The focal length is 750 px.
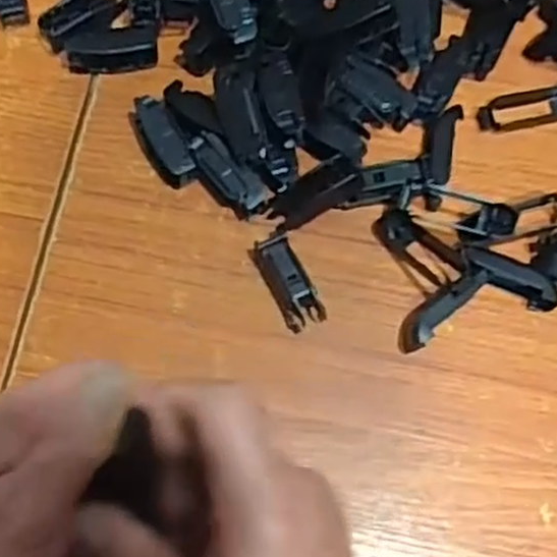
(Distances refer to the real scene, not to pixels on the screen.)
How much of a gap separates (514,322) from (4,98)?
291 mm

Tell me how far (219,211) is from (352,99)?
90 mm

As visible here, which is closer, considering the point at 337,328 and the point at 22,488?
the point at 22,488

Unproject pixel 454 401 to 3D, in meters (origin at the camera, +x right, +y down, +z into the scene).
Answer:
(0.085, 0.060, 0.371)

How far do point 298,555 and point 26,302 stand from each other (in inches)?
7.88

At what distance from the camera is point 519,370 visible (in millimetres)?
378

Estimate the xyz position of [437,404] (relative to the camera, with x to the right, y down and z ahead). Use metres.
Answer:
(0.076, 0.062, 0.371)

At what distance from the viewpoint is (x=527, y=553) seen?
34.5 cm

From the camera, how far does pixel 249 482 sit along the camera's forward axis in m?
0.242

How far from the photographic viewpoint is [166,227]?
0.389 meters

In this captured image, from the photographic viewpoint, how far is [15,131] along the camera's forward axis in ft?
1.313

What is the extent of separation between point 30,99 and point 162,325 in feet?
0.484

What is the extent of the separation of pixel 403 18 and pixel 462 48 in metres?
0.039

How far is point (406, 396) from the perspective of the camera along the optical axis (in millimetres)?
371

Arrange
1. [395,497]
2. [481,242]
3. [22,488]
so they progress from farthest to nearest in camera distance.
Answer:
[481,242], [395,497], [22,488]

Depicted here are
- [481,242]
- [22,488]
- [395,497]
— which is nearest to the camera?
[22,488]

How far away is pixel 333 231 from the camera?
394mm

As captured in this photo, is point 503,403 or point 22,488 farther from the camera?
point 503,403

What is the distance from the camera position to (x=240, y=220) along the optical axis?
0.394 m

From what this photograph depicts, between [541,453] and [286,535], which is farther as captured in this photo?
[541,453]

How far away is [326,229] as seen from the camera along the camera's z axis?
39.4cm

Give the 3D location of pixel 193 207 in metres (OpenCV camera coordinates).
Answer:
(-0.044, -0.037, 0.394)

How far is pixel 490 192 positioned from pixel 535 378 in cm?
10.1
